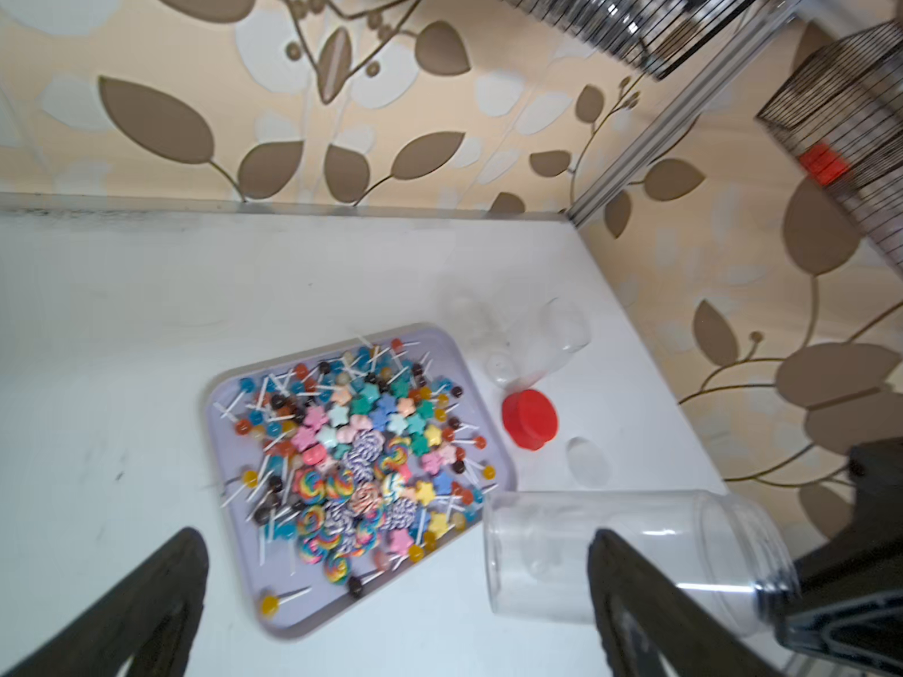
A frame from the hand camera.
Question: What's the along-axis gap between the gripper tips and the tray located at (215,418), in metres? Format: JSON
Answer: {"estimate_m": 0.233}

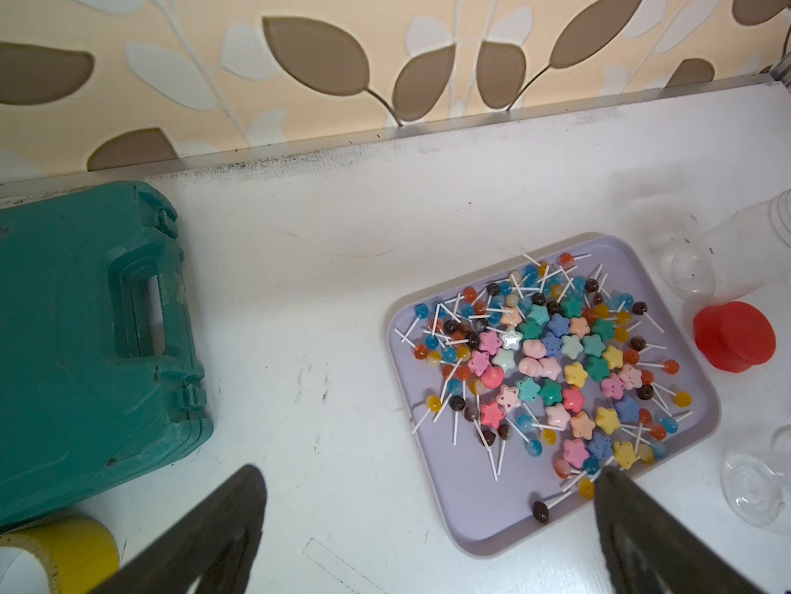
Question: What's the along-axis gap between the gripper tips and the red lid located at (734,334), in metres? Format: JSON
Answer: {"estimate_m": 0.235}

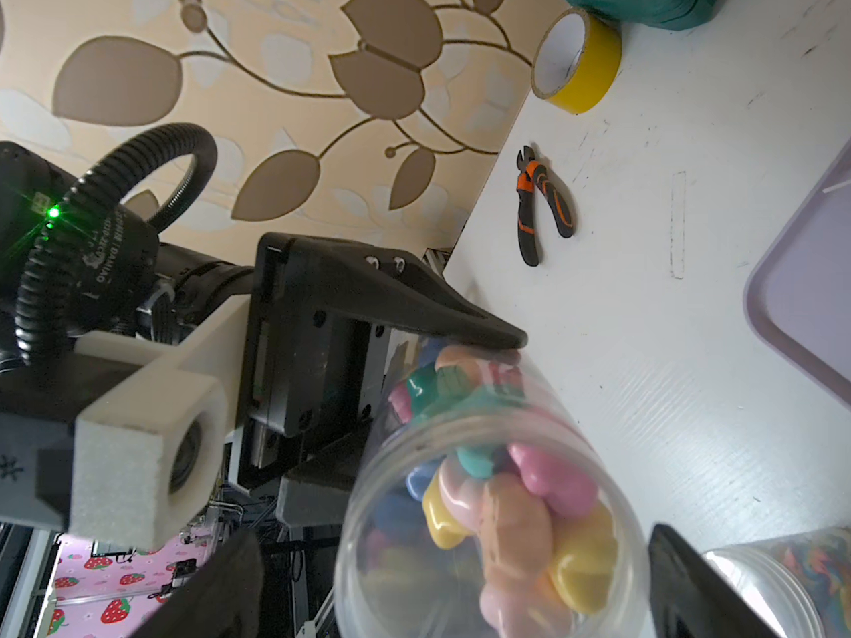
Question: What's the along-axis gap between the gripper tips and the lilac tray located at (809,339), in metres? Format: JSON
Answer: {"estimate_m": 0.185}

